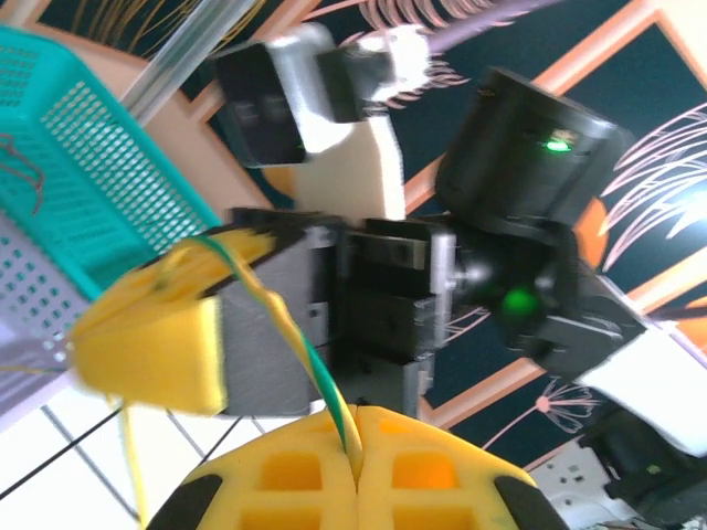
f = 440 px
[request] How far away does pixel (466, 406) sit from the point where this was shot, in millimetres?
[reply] 776
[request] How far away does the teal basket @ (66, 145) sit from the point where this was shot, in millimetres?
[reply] 582
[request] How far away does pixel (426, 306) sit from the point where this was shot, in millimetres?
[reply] 139
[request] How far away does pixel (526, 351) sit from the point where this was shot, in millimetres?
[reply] 223
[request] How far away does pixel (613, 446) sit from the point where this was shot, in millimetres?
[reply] 381
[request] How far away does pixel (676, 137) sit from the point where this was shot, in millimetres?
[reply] 615
